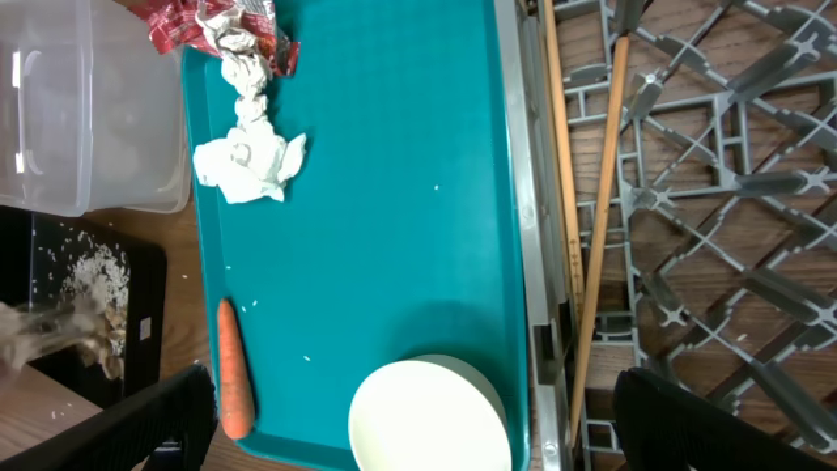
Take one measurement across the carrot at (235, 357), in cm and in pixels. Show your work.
Physical size ≈ 11.8 cm
Endpoints: (234, 311), (238, 438)
Size in pixels = √((238 - 234)² + (438 - 311)²) = 127 px
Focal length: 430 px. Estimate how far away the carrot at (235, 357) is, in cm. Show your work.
Distance = focal length × physical size / size in pixels = 430 × 11.8 / 127 = 40.0 cm
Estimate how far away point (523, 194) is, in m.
0.200
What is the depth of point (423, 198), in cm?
32.7
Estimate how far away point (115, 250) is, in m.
0.440
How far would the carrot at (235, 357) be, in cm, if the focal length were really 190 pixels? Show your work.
Distance = focal length × physical size / size in pixels = 190 × 11.8 / 127 = 17.7 cm
